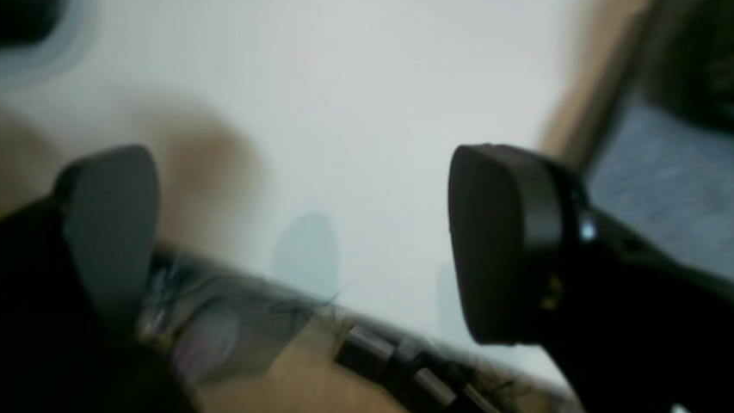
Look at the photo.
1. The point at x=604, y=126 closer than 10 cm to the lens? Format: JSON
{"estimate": false}
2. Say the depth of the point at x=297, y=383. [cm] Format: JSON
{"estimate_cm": 94.0}
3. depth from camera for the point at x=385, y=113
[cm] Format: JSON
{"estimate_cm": 20.0}
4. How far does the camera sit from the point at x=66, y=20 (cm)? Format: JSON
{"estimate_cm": 20.6}
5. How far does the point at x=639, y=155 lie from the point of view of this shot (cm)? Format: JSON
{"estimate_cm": 19.3}
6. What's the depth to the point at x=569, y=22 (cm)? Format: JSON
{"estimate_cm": 19.5}
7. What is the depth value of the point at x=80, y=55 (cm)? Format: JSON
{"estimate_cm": 20.6}
